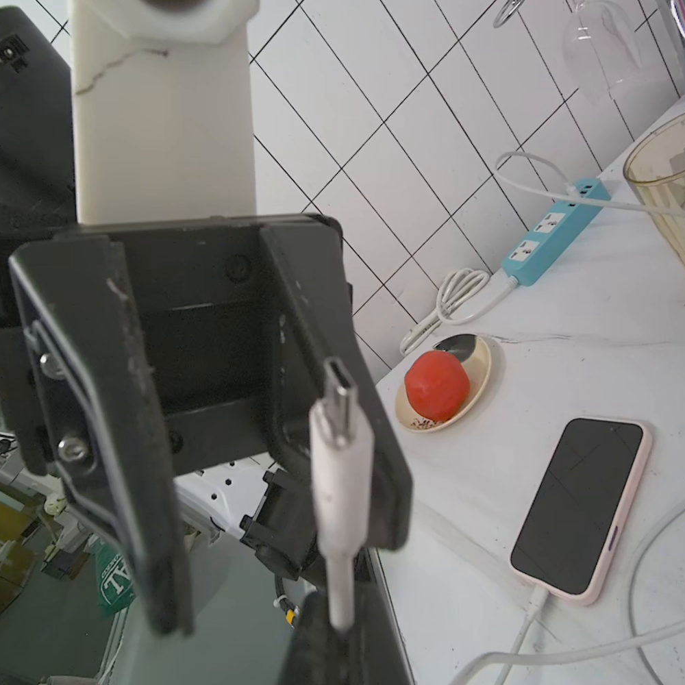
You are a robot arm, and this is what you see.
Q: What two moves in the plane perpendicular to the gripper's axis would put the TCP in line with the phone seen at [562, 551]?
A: 0.178 m to the right, 0.215 m down
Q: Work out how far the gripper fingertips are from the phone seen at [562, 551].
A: 0.346 m
